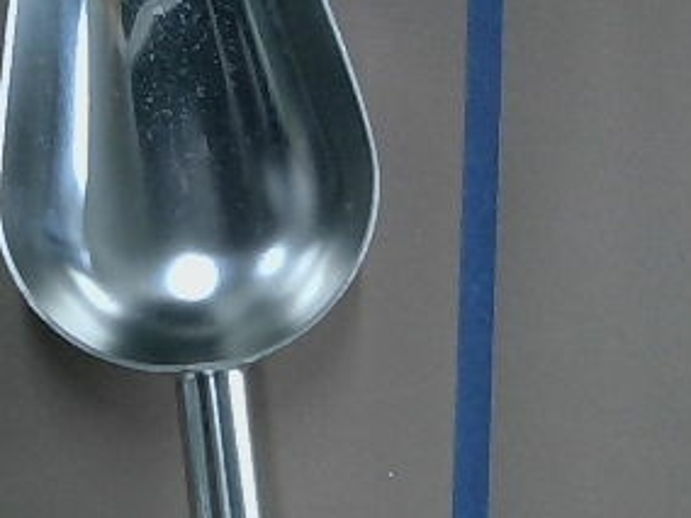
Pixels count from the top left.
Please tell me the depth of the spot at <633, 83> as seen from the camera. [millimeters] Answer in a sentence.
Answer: The distance from the camera to the spot at <633, 83> is 328 mm.
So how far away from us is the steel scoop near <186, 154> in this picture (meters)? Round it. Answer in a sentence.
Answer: Seen from the camera, the steel scoop near <186, 154> lies at a depth of 0.29 m.
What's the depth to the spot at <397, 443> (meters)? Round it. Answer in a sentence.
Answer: The depth of the spot at <397, 443> is 0.32 m.
